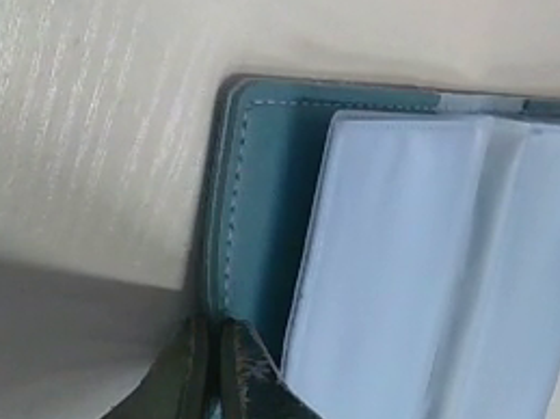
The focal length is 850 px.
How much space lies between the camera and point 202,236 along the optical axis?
0.485ft

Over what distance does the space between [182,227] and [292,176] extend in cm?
2.4

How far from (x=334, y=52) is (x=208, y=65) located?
32mm

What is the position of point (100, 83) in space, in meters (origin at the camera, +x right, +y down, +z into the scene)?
(-0.027, -0.018, 0.122)

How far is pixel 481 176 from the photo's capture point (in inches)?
7.58

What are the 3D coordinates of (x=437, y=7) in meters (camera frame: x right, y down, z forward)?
(0.032, -0.042, 0.179)

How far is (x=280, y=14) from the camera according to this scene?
0.477 feet

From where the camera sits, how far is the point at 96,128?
124 mm

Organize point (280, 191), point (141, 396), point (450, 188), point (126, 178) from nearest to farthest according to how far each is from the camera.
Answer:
1. point (141, 396)
2. point (126, 178)
3. point (280, 191)
4. point (450, 188)

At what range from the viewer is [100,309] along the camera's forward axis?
0.135 meters

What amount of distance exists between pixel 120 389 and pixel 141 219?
1.23 inches

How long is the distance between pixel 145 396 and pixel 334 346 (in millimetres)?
74

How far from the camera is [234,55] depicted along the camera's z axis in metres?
0.141

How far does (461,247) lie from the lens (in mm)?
196

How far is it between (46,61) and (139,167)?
0.081ft

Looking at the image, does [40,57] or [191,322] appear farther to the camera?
[191,322]

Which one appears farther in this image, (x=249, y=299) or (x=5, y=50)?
(x=249, y=299)

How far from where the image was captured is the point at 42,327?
5.03 inches

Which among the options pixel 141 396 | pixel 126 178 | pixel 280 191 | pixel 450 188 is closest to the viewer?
pixel 141 396

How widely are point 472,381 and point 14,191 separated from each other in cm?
13.8

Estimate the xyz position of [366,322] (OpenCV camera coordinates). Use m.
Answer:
(0.017, 0.024, 0.177)

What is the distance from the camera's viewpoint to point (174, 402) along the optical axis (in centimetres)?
10.0

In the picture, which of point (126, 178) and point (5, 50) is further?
point (126, 178)
